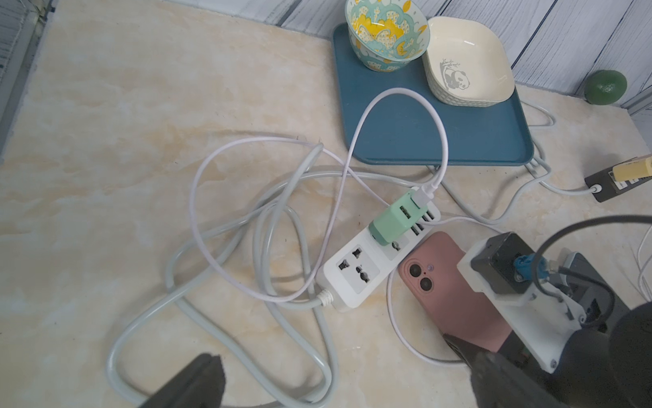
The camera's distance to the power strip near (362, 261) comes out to 26cm.
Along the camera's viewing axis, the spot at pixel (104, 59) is 30cm out.
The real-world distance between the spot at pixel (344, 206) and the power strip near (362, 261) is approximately 7cm.
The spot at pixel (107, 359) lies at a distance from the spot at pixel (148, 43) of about 30cm.
